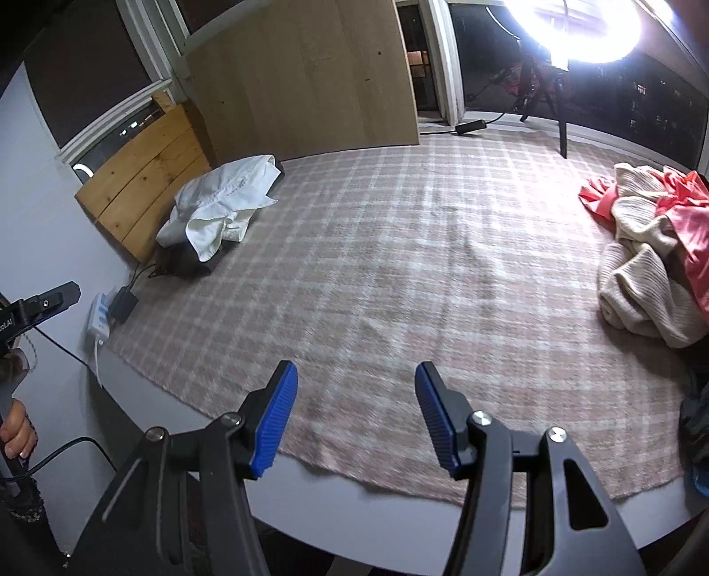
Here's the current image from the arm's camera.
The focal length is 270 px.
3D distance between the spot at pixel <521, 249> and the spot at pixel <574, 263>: 0.075 metres
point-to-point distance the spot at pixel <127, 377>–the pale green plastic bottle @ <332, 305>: not visible
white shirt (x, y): <221, 204>
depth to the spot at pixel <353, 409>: 0.235 metres
